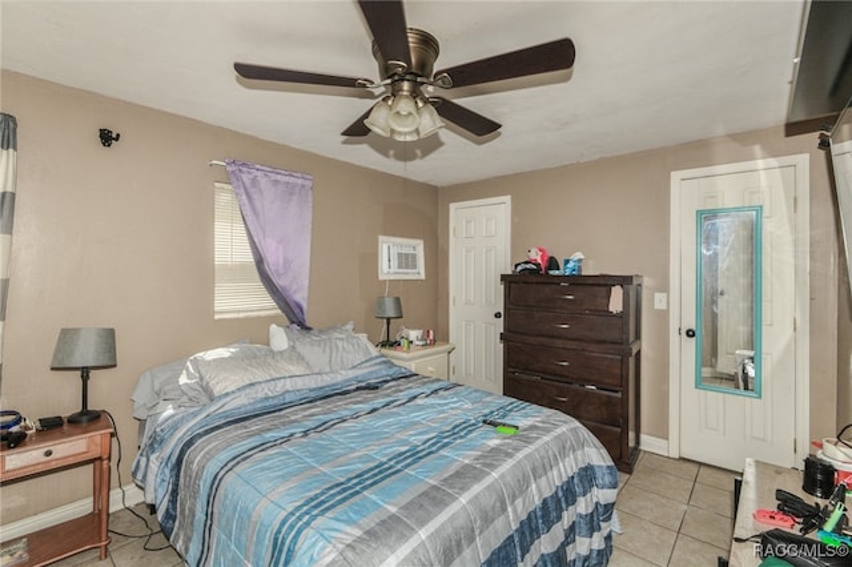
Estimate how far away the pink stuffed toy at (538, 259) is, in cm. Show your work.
Opposite edges: (541, 246), (541, 272)
True span ≈ 23.3 cm
Apparent span = 272 - 246 = 26 px
Focal length ≈ 400 px
Depth = focal length * true span / apparent span = 400 * 23.3 / 26 = 358.5 cm
